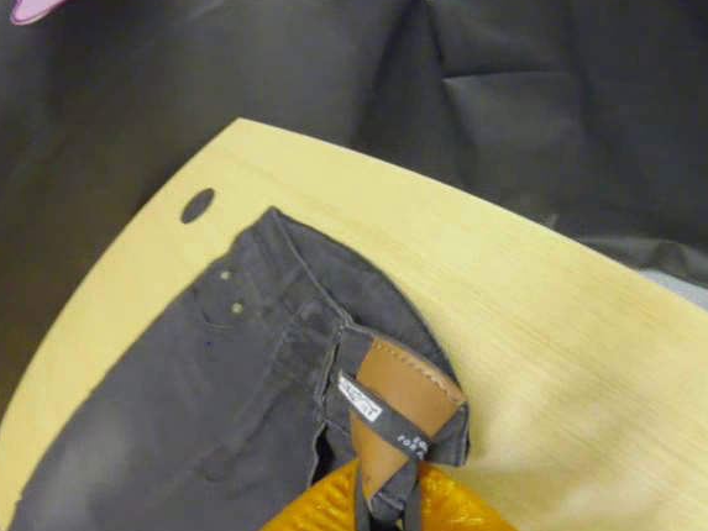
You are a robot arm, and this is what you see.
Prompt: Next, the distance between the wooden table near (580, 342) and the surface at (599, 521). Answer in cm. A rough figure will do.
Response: about 11cm

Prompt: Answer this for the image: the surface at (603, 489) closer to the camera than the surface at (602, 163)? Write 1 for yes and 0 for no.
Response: 1

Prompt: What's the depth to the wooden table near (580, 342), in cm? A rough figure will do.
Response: about 18cm

